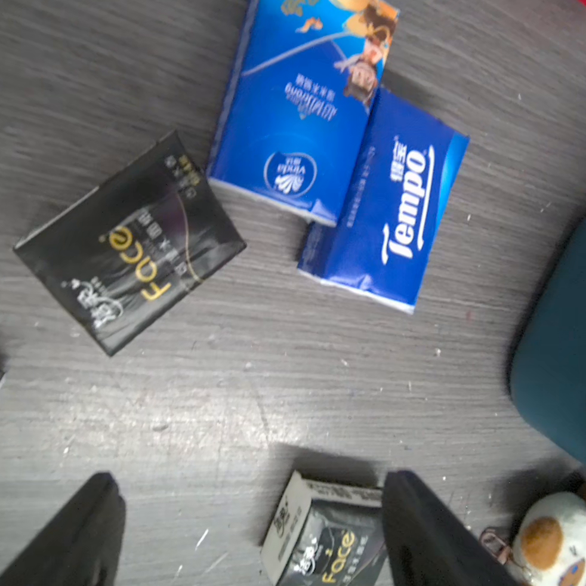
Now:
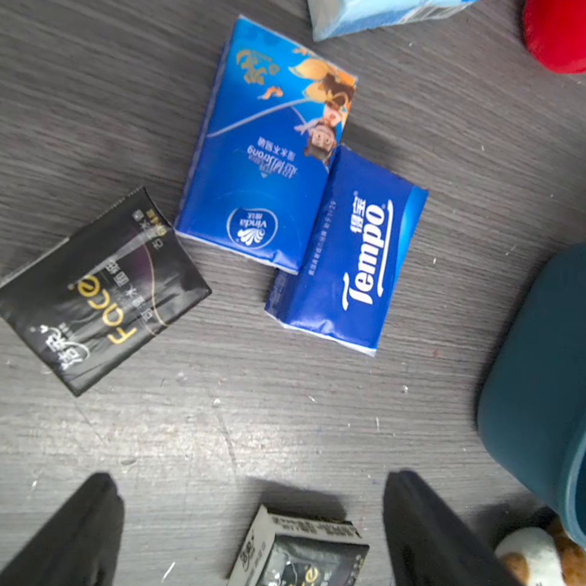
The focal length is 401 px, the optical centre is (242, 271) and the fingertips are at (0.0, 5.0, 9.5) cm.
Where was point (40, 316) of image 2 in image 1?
[71, 270]
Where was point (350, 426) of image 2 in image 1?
[382, 391]
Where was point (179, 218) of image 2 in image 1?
[213, 165]
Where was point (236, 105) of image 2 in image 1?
[273, 39]
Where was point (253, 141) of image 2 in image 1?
[292, 78]
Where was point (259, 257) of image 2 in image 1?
[297, 207]
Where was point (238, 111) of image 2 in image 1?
[275, 46]
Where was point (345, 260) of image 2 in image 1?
[385, 210]
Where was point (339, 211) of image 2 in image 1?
[379, 158]
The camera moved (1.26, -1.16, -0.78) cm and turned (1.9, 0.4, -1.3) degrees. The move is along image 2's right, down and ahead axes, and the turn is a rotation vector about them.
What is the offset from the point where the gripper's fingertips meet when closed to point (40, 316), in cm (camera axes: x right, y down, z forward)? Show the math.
Match in image 1: (71, 270)
Lens distortion: small, but non-square pixels can throw off triangulation
Depth ≈ 13.5 cm
Right of the camera = (x - centre x) * depth / focal length = (40 - 242) * 13.5 / 401 = -6.8 cm
Down from the camera = (y - centre y) * depth / focal length = (316 - 271) * 13.5 / 401 = 1.5 cm
Offset = (right, down, depth) - fingertips = (-6.8, 1.5, 13.5) - (0.0, 5.0, 9.5) = (-6.8, -3.5, 4.0) cm
Between the fingers? no
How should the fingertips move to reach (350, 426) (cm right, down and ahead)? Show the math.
Match in image 1: (382, 391)
Lens distortion: small
Corrected for the turn = (382, 391) rotated by (-1.9, -0.4, 1.3) degrees = (377, 408)
Shift in x = 377 - 350 = 27 px
Pixels from centre = 377 - 242 = 135 px
Depth = (focal length * move right - pixels from centre * move ahead) / shift = (401 * 1.26 - 135 * (-0.78)) / 27 = (505.26 - (-105.3)) / 27 = 610.56 / 27 = 22.6 cm
Right of the camera ≈ 6.1 cm
Down from the camera ≈ 8.2 cm
Offset = (right, down, depth) - fingertips = (6.1, 8.2, 22.6) - (0.0, 5.0, 9.5) = (6.1, 3.2, 13.1) cm
Between the fingers? no
